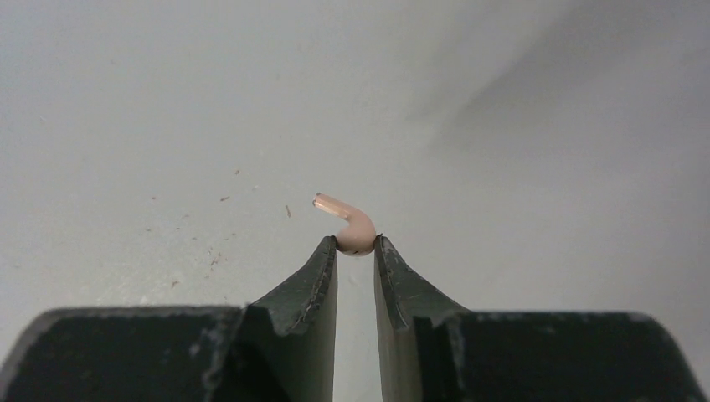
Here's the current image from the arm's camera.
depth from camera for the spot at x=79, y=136 It's roughly 20.3 cm from the lens.
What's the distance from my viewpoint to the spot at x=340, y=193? 20.8 cm from the camera.
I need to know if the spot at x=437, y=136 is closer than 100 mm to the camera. no
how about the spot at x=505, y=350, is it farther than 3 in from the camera no
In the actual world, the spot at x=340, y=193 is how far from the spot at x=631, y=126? Just about 16.8 cm.
